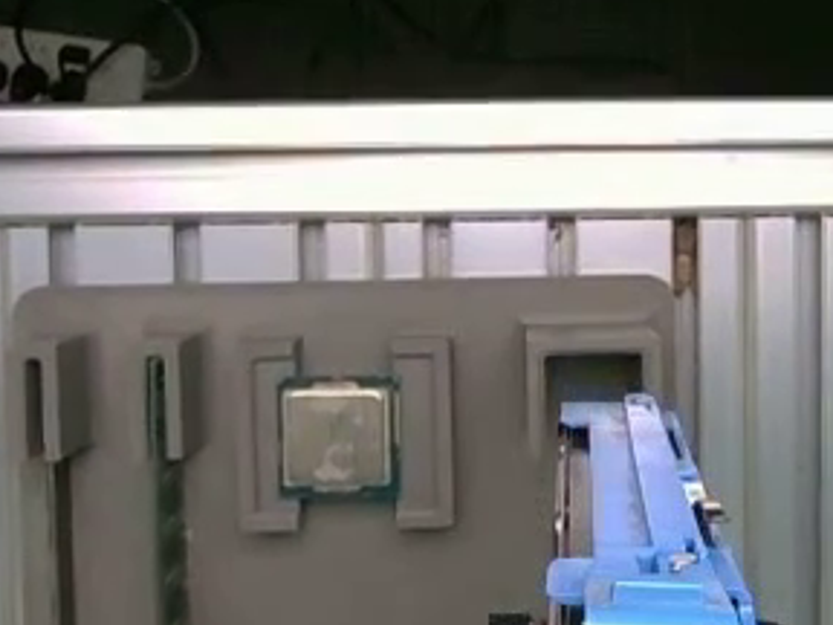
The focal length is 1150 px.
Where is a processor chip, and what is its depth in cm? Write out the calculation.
Pixel: (334, 421)
Edge pixels: (338, 380), (338, 493)
Apparent span = 493 - 380 = 113 px
Actual span ~ 3.5 cm
Distance = focal length * actual span / apparent span = 1150 * 3.5 / 113 = 35.6 cm
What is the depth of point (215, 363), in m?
0.35
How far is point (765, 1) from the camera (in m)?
1.21
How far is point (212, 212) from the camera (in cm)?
36.5
